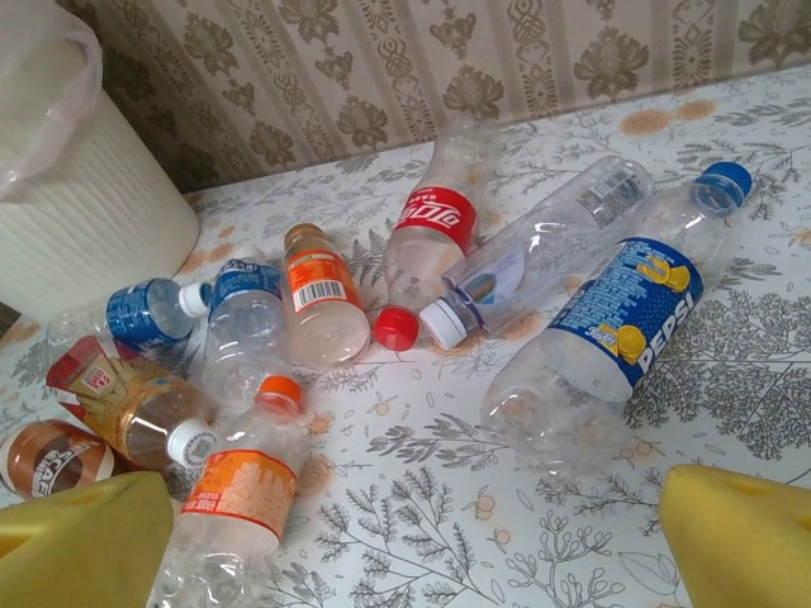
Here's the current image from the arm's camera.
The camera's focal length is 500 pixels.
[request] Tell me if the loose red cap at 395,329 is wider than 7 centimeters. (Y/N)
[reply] N
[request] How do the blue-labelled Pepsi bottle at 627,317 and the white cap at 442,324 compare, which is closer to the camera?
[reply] Should be the blue-labelled Pepsi bottle.
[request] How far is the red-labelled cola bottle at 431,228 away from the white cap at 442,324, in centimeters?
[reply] Approximately 7.8 centimeters.
